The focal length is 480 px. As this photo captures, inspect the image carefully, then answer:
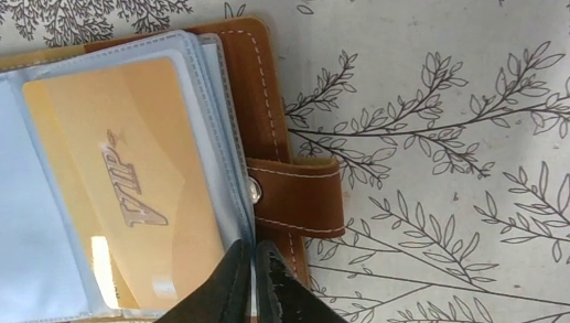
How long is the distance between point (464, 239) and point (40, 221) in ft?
0.46

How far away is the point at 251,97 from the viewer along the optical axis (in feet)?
0.44

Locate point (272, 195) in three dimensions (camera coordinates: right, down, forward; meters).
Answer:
(-0.004, 0.010, 0.137)

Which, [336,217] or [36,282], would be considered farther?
[36,282]

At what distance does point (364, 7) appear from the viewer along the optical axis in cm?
12.6

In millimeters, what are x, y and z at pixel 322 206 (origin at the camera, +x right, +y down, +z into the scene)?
(10, 13, 136)

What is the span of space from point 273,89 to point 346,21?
26 mm

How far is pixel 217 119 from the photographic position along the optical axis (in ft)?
0.43

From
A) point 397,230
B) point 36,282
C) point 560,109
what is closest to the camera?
point 560,109

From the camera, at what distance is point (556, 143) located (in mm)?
123

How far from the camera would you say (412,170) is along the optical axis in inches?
5.30

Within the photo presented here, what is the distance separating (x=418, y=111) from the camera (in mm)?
130

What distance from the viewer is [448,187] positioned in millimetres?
133

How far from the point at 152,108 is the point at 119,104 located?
0.01m

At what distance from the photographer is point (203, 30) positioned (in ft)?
0.45

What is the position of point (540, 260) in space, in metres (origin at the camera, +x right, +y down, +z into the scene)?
(0.070, 0.027, 0.132)

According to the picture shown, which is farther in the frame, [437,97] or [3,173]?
[3,173]

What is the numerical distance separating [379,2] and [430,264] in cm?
7.5

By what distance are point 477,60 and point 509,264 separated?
0.06m

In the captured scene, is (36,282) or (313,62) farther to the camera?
(36,282)

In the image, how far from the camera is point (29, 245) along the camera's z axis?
165 millimetres

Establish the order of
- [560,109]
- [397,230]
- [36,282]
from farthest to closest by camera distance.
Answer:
[36,282] → [397,230] → [560,109]

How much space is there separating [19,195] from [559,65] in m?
0.17
